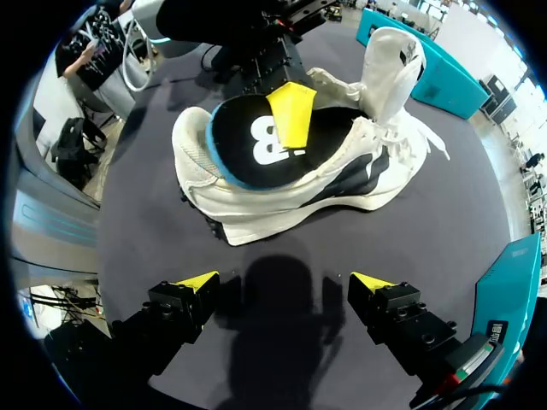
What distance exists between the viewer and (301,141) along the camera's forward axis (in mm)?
98

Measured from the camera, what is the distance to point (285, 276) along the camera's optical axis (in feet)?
0.568

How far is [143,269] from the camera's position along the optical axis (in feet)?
0.542

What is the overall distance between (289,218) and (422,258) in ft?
0.608

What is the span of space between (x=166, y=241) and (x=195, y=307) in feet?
0.483

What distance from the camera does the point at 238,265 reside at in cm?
17.5

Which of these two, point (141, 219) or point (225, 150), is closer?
point (225, 150)

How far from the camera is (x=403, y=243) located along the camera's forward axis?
185 millimetres

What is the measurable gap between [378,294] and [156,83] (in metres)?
0.545

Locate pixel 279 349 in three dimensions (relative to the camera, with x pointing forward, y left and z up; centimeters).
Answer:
(14.9, 0.7, -14.9)

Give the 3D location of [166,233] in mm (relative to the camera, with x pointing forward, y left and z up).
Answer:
(180, 142, -28)

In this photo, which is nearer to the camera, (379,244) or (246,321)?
(246,321)

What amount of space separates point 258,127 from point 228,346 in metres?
0.207

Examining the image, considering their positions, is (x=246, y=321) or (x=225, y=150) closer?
(x=225, y=150)

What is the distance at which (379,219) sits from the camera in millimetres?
193

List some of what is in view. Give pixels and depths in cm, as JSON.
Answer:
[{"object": "insole", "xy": [248, 146], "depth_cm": 8.6}, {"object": "shoe", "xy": [283, 196], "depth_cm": 11.5}]

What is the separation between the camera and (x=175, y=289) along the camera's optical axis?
2.59 inches

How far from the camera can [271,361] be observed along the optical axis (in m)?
0.144
